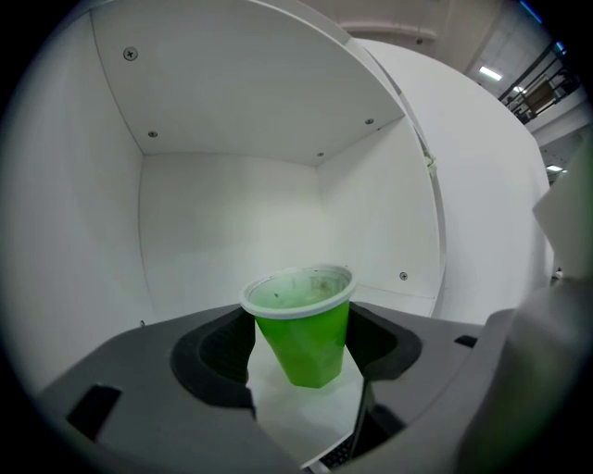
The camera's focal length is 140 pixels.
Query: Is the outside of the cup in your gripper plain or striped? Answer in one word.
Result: Plain
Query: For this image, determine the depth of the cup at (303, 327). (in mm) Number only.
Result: 58
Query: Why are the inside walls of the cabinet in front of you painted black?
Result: They aren't black; they're white.
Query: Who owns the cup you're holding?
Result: I can't tell who owns the cup just by looking at it.
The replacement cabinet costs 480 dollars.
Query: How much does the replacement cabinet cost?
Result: It costs 480 dollars.
